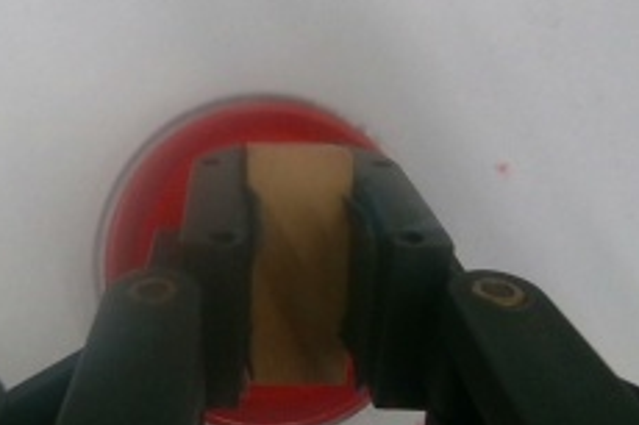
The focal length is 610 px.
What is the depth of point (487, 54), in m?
0.169
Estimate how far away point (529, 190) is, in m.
0.168
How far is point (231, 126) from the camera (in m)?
0.142
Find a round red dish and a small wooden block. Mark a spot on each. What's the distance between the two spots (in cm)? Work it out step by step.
Round red dish: at (143, 212), depth: about 13.8 cm
Small wooden block: at (298, 265), depth: about 9.4 cm
Gap in the image plane: about 3.2 cm
Depth gap = 13.8 - 9.4 = 4.4 cm
Straight-line distance = sqrt(gap in the image plane^2 + depth gap^2) = sqrt(3.2^2 + 4.4^2) = 5.4 cm
